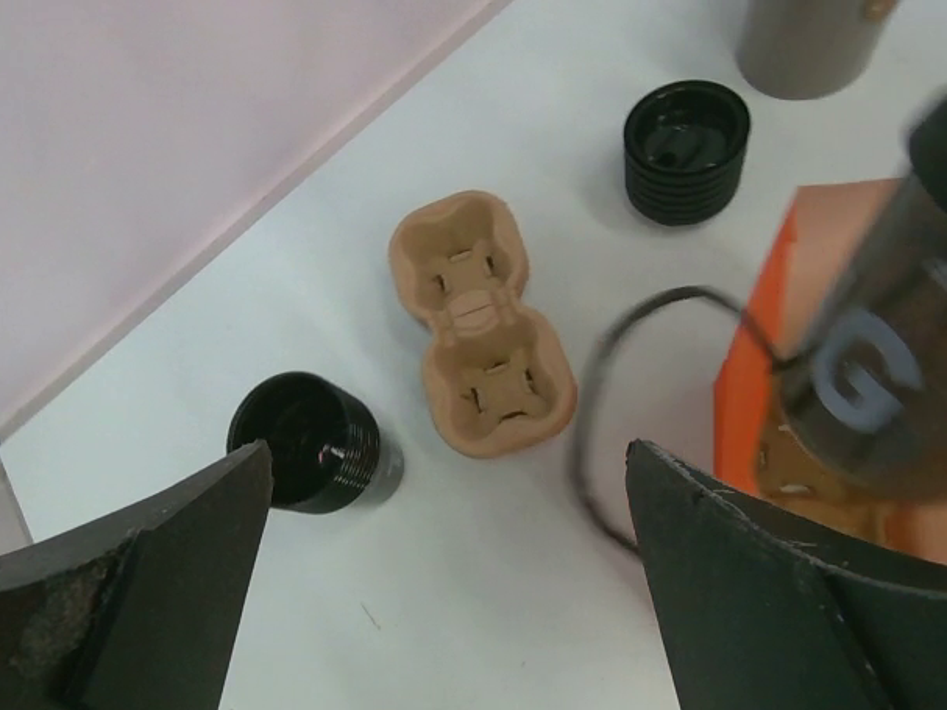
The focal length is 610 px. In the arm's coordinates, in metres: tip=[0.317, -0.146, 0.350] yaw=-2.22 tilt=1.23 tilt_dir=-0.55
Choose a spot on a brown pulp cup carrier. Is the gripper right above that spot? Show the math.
Brown pulp cup carrier: at (498, 375)
Where the gripper would land: (571, 547)
Offset right in the picture ≈ -0.046 m
Offset up in the picture ≈ 0.132 m
Picture right, in the arm's axes = (cos(yaw), sin(yaw)) = (cos(-2.22), sin(-2.22)) = (-0.605, -0.797)
Picture up, in the arm's axes = (-sin(yaw), cos(yaw)) = (0.797, -0.605)
Move = offset right · picture right + offset up · picture up = -0.046 · (-0.605, -0.797) + 0.132 · (0.797, -0.605) = (0.133, -0.043) m
Goal = tip + move = (0.317, -0.146) + (0.133, -0.043) = (0.450, -0.189) m
Distance to move = √(0.133² + (-0.043)²) = 0.140 m
Lined up (within 0.02 m)? 0.140 ≥ 0.02, so no
